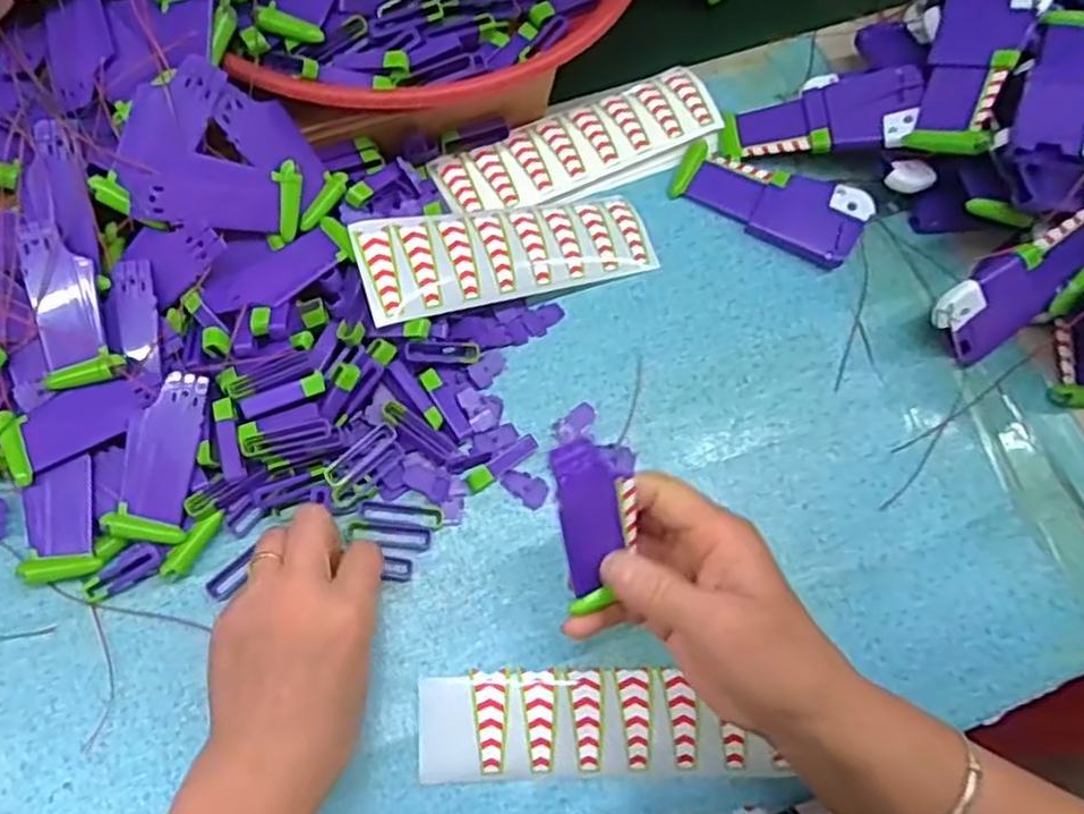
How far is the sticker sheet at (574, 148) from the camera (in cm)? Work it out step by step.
Edge pixels: (446, 201), (713, 101)
Real span ~ 18.8 cm
Span in pixels = sqrt((713 - 446)**2 + (201 - 101)**2) = 285 px
Focal length ~ 780 px
Distance = focal length * real span / span in pixels = 780 * 18.8 / 285 = 51.5 cm
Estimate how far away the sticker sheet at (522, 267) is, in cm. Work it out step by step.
Edge pixels: (359, 275), (641, 217)
Real span ~ 17.2 cm
Span in pixels = sqrt((641 - 359)**2 + (275 - 217)**2) = 288 px
Distance = focal length * real span / span in pixels = 780 * 17.2 / 288 = 46.6 cm
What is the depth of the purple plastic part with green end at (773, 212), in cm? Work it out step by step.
Edge pixels: (683, 154), (861, 236)
Real span ~ 12.5 cm
Span in pixels = sqrt((861 - 683)**2 + (236 - 154)**2) = 196 px
Distance = focal length * real span / span in pixels = 780 * 12.5 / 196 = 49.7 cm
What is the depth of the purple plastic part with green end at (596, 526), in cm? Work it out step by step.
Edge pixels: (583, 437), (608, 607)
Real span ~ 7.5 cm
Span in pixels = sqrt((608 - 583)**2 + (607 - 437)**2) = 172 px
Distance = focal length * real span / span in pixels = 780 * 7.5 / 172 = 34.0 cm
